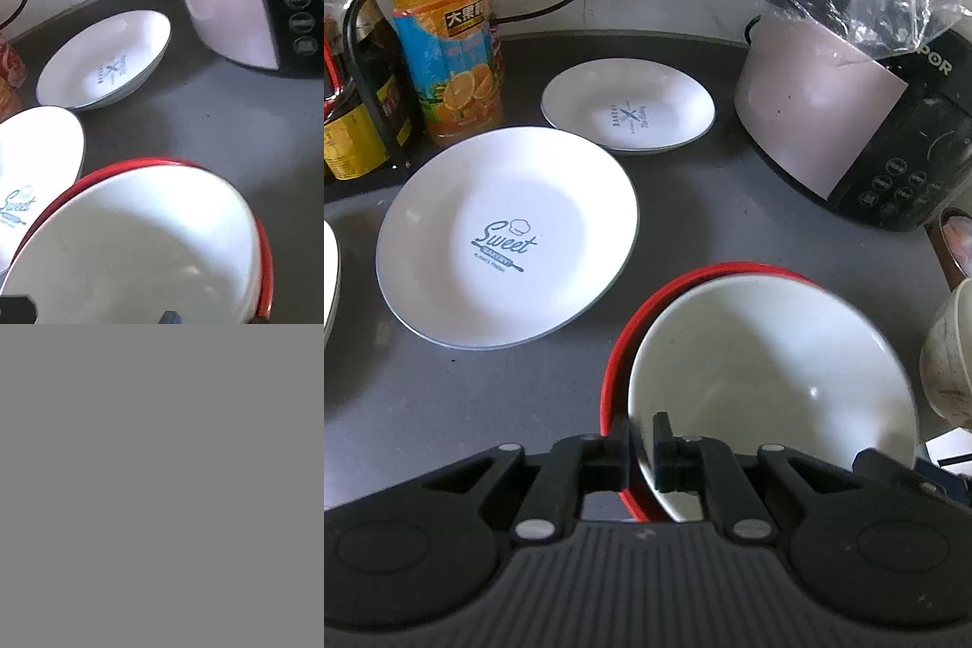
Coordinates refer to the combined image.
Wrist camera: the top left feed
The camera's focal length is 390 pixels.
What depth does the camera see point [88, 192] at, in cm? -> ~20.5 centimeters
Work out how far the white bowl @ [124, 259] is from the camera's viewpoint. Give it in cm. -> ~20.7 centimeters
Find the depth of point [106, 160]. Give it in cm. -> ~37.4 centimeters
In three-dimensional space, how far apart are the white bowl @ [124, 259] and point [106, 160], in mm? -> ~179 millimeters
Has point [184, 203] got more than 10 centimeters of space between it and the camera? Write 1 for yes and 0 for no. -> 1
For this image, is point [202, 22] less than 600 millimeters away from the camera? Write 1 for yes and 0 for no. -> 1
